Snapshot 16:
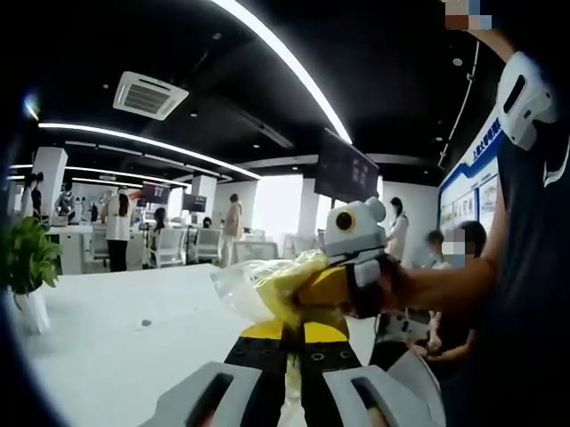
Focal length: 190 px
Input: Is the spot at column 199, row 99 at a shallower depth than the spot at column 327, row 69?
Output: no
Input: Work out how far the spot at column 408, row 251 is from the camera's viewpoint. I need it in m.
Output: about 3.39 m
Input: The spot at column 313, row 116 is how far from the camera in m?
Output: about 2.58 m
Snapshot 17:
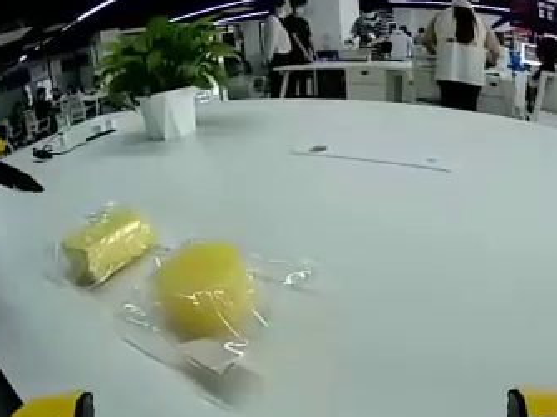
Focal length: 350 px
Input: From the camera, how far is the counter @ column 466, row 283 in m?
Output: about 0.27 m
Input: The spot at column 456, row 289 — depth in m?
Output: about 0.26 m
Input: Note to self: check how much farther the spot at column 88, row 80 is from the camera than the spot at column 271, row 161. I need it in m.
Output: about 5.02 m
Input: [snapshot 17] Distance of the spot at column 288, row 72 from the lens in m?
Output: about 3.50 m
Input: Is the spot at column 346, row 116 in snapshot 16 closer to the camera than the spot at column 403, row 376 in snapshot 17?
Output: no
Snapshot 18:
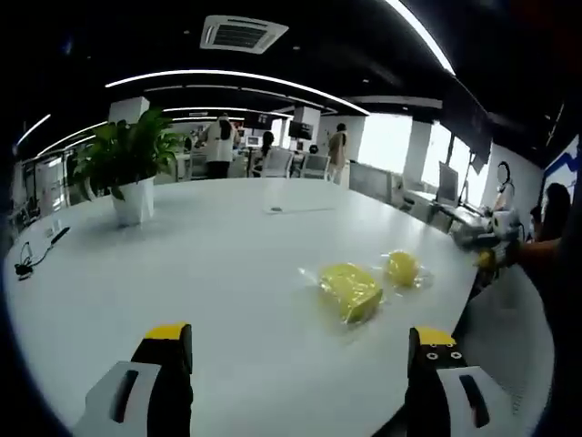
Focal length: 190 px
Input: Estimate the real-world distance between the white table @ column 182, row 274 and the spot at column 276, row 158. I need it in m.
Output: about 2.54 m
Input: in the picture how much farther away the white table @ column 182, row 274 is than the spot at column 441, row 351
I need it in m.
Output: about 0.22 m
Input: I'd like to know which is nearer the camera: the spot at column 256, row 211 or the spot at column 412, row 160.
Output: the spot at column 256, row 211
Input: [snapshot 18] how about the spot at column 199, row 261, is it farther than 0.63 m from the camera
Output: no
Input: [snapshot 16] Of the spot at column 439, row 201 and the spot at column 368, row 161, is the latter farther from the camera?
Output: no
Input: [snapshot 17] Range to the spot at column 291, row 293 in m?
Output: about 0.29 m
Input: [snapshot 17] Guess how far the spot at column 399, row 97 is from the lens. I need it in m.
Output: about 3.24 m
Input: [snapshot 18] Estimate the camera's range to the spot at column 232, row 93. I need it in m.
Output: about 4.33 m
